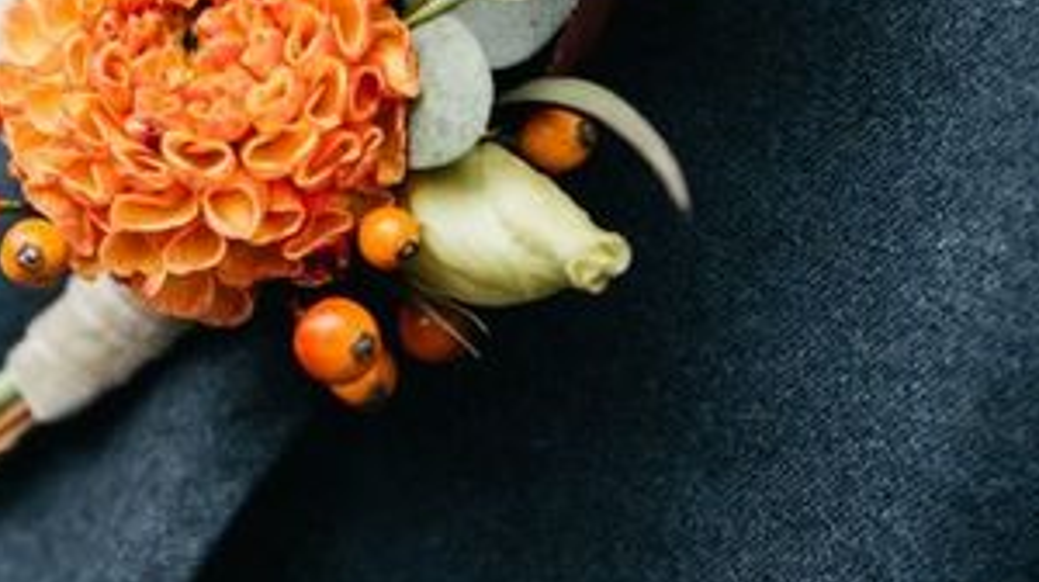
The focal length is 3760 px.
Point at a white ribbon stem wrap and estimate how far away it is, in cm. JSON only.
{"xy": [88, 348], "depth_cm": 40.1}
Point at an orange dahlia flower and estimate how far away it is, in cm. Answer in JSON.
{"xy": [206, 77], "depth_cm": 35.8}
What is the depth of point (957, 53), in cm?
37.8
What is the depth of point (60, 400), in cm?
40.7
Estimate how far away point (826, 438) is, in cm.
38.4
